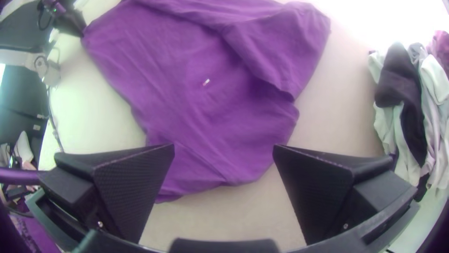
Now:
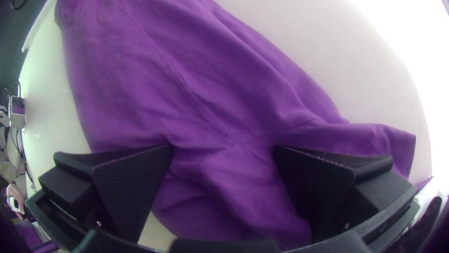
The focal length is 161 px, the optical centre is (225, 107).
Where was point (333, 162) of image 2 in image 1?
on the gripper
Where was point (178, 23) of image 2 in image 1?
out of view
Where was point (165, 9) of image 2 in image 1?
out of view
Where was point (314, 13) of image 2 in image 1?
out of view
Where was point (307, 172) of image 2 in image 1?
on the gripper
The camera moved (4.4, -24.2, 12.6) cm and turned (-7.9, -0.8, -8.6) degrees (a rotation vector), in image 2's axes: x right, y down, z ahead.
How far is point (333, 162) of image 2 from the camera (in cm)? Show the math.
Match in image 1: it moves with the camera, so can't triangulate
Depth ≈ 4.8 cm
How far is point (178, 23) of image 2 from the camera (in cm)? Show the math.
Match in image 1: out of view, so can't triangulate
Depth ≈ 10.1 cm
